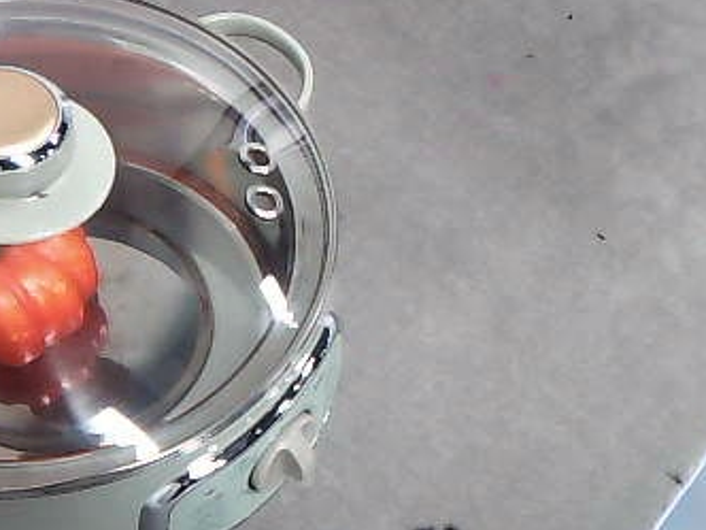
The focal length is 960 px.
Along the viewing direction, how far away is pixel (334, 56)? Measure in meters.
0.648 m
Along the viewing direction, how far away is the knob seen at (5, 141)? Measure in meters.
0.350 m
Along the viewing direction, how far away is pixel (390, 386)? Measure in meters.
0.525 m
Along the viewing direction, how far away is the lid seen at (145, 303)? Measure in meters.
0.522 m
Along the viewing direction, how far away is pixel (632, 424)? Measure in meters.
0.527 m
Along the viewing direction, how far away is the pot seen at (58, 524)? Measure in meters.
0.364 m
